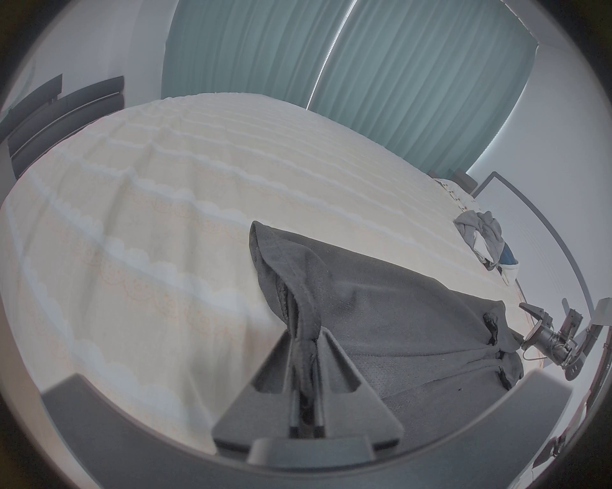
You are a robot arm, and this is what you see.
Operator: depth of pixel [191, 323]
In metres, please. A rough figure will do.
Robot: 0.09 m
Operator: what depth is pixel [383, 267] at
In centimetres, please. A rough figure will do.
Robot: 17 cm
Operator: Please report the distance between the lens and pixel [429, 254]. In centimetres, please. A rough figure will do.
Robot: 25 cm
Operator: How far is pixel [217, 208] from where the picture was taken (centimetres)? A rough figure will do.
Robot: 15 cm
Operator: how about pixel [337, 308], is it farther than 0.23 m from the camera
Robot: No
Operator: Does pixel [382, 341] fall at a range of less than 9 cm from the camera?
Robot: No
